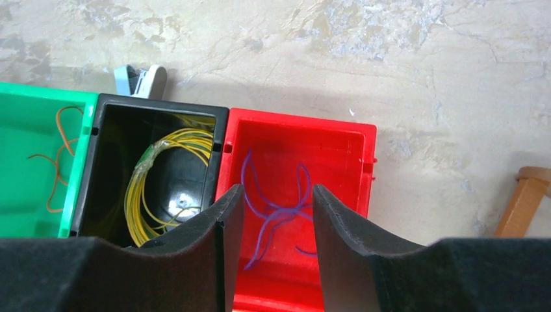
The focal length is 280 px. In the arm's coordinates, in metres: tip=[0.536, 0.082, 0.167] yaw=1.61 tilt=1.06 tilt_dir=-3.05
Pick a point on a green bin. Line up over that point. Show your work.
Green bin: pixel (31, 104)
Spot straight below the gripper: (294, 197)
Offset right in the picture ≈ -0.246 m
Offset up in the picture ≈ 0.088 m
Picture right, in the arm's axes = (cos(yaw), sin(yaw)) = (cos(1.61), sin(1.61)) = (-0.039, 0.999)
Picture up, in the arm's axes = (-sin(yaw), cos(yaw)) = (-0.999, -0.039)
Move = offset right × picture right + offset up × picture up = -0.246 × (-0.039, 0.999) + 0.088 × (-0.999, -0.039) = (-0.078, -0.249) m
New position = tip + move = (0.536, 0.082) + (-0.078, -0.249) = (0.458, -0.167) m
Length of the move = √((-0.078)² + (-0.249)²) = 0.261 m
Lined up already (within 0.02 m)? 0.261 ≥ 0.02, so no
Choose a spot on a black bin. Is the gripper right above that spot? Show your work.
Black bin: pixel (134, 120)
Spot straight below the gripper: (294, 197)
Offset right in the picture ≈ -0.157 m
Offset up in the picture ≈ 0.077 m
Picture right, in the arm's axes = (cos(yaw), sin(yaw)) = (cos(1.61), sin(1.61)) = (-0.039, 0.999)
Picture up, in the arm's axes = (-sin(yaw), cos(yaw)) = (-0.999, -0.039)
Move = offset right × picture right + offset up × picture up = -0.157 × (-0.039, 0.999) + 0.077 × (-0.999, -0.039) = (-0.071, -0.160) m
New position = tip + move = (0.536, 0.082) + (-0.071, -0.160) = (0.465, -0.078) m
Length of the move = √((-0.071)² + (-0.160)²) = 0.175 m
Lined up (within 0.02 m)? 0.175 ≥ 0.02, so no
